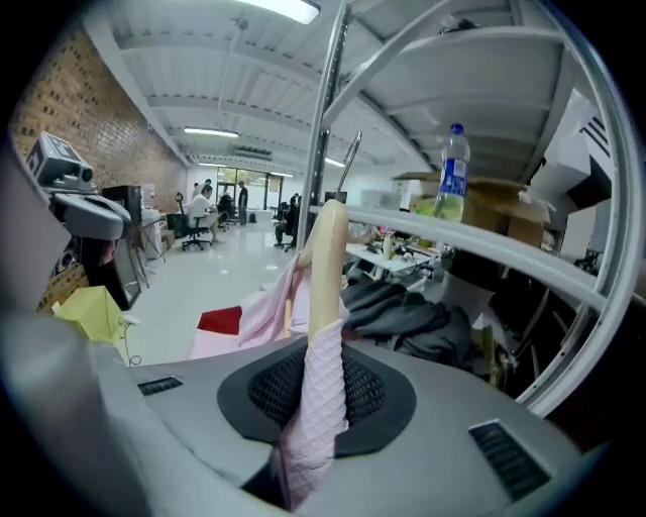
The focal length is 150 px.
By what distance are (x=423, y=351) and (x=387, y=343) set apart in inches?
3.25

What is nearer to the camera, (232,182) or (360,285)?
(360,285)

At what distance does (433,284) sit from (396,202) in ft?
3.54

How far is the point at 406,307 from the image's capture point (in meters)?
0.34

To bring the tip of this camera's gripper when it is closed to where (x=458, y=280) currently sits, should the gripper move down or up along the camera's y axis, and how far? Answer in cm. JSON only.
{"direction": "down", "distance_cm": 4.3}

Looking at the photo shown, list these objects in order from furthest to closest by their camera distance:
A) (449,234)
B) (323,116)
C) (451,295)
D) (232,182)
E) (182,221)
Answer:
1. (232,182)
2. (182,221)
3. (451,295)
4. (323,116)
5. (449,234)

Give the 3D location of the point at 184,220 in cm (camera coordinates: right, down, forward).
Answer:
(-326.0, -83.2, 286.0)

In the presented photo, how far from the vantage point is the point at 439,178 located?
0.37m

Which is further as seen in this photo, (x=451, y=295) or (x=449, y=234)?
(x=451, y=295)

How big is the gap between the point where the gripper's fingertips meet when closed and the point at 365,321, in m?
0.28

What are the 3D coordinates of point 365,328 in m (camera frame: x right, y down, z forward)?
(0.106, 0.173, 0.332)

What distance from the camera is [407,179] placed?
1.486ft

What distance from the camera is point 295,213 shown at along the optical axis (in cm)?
387.6

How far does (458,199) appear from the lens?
248mm

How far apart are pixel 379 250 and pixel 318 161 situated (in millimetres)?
1038

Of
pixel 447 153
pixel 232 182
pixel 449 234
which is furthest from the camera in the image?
pixel 232 182

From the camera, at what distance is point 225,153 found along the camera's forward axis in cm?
423.1

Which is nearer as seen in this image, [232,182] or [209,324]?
[209,324]

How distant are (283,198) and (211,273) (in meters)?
3.55

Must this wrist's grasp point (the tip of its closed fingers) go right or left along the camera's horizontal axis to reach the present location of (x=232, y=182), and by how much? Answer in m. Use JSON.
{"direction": "left", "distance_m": 3.114}

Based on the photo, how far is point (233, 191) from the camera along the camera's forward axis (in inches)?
186.55

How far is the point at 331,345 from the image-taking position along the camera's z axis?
0.08m

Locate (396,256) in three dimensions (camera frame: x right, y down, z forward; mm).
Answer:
(593, 12, 1129)

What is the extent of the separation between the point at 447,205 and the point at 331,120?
14.30 inches

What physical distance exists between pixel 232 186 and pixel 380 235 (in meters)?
5.35

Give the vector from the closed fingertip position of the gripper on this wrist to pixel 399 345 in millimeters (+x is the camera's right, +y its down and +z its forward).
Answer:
(176, 142, 173)

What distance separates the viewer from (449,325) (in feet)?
0.77
